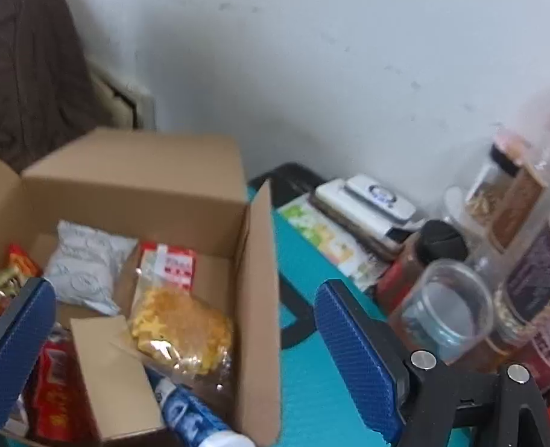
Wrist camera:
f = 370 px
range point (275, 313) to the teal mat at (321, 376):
5.6 inches
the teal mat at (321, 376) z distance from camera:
12.9 inches
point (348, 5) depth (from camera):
15.7 inches
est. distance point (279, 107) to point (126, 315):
15.2 inches
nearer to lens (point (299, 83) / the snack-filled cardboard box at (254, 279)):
the snack-filled cardboard box at (254, 279)
